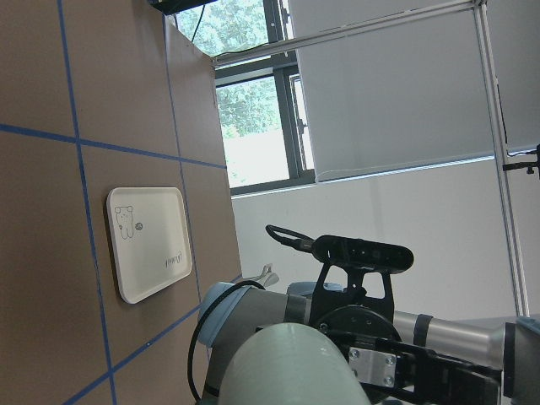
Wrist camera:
(1) I need the actual distance from the spot at pixel (377, 81) to the spot at pixel (440, 139), not the on-screen one. Use m.
Solution: Best guess: 0.53 meters.
(2) How far back from the lens is the spot at pixel (430, 181) (m)?
Solution: Roughly 2.41 meters from the viewpoint.
(3) Camera distance of the spot at pixel (233, 391) (m)?
Solution: Somewhere near 0.15 meters.
